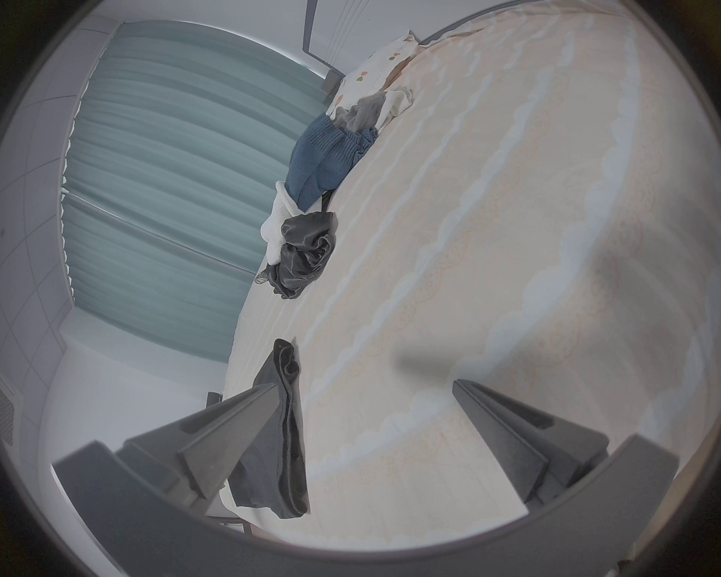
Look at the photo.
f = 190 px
which farther the point at column 346, row 320 vs the point at column 213, row 380 ... The point at column 213, row 380.
the point at column 346, row 320 → the point at column 242, row 169 length ... 1607 mm.
viewer distance to the point at column 441, row 169 ... 150 mm.
the point at column 242, row 169 depth estimate ... 1182 mm.
